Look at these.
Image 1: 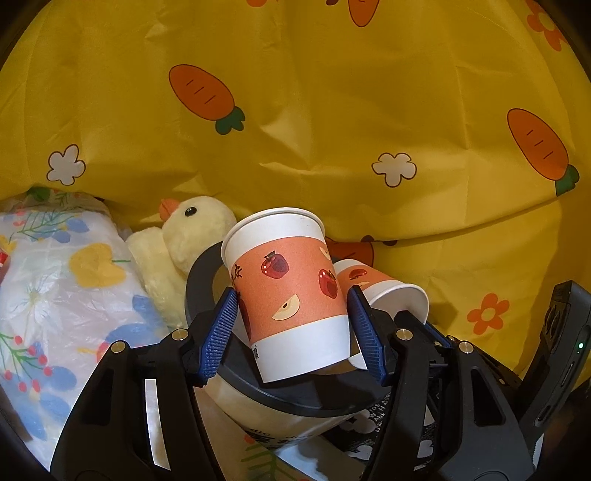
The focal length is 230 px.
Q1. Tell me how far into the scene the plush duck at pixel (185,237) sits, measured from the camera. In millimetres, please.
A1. 280 mm

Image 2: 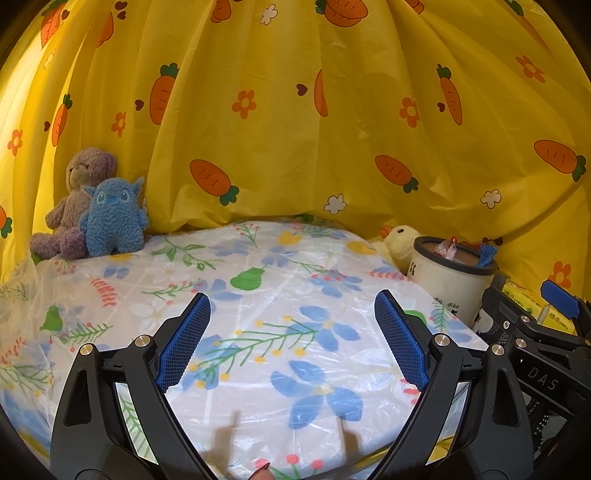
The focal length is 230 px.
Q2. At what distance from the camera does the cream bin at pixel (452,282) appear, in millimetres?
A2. 337 mm

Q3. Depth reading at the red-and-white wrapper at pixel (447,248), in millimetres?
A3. 457 mm

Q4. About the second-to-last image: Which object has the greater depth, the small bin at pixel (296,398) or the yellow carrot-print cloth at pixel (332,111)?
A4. the yellow carrot-print cloth

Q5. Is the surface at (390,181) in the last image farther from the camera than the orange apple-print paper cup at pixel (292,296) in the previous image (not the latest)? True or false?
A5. true

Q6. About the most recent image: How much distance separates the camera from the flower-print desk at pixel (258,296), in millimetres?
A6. 366 mm

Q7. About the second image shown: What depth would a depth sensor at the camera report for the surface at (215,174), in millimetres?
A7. 589 mm

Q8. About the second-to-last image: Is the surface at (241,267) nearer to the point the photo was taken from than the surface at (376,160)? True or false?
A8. true

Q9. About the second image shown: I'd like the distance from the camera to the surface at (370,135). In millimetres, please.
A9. 627 mm

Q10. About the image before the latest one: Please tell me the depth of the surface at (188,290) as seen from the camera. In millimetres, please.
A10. 155 mm

